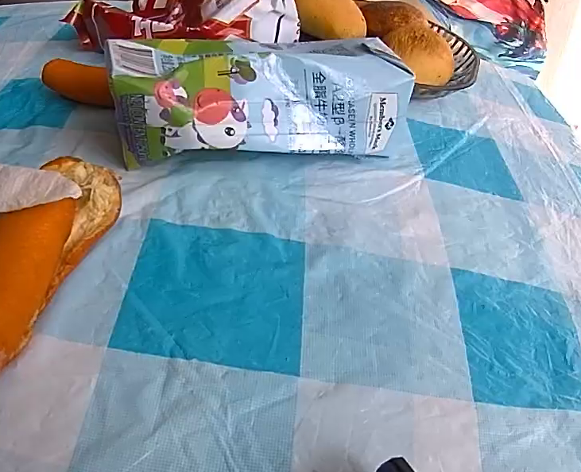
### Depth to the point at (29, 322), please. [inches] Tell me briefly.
The point at (29, 322) sits 4.6 in from the camera.

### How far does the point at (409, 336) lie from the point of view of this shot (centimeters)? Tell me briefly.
From where the picture was taken, the point at (409, 336) is about 14.9 cm away.

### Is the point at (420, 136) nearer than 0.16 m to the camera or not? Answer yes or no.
no

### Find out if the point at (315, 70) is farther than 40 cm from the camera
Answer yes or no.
no

